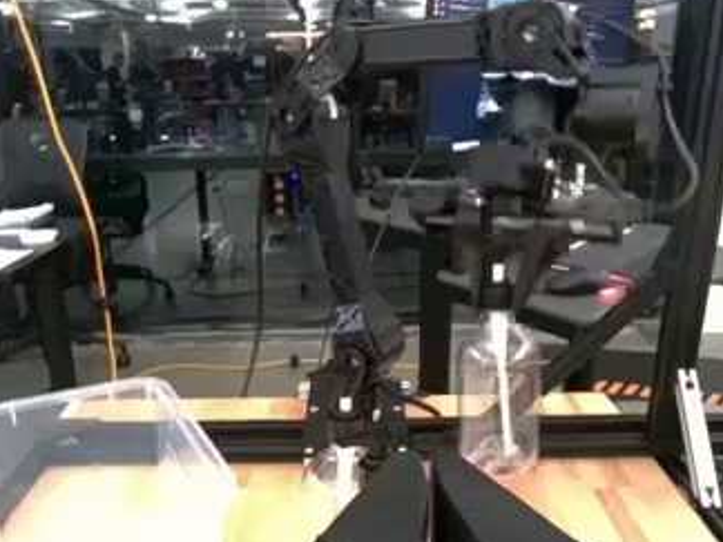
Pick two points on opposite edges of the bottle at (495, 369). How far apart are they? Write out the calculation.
True size: about 7.5 cm
Edges: (458, 369), (541, 369)
Size in pixels = 541 - 458 = 83 px
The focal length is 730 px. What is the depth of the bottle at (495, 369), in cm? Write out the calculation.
Distance from the camera = focal length * true size / size in pixels = 730 * 7.5 / 83 = 66.0 cm
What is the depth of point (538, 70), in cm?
61.4
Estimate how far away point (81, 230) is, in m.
2.314
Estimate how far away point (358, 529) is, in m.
0.077
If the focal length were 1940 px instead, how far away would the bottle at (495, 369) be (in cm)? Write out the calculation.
Distance from the camera = focal length * true size / size in pixels = 1940 * 7.5 / 83 = 175.3 cm
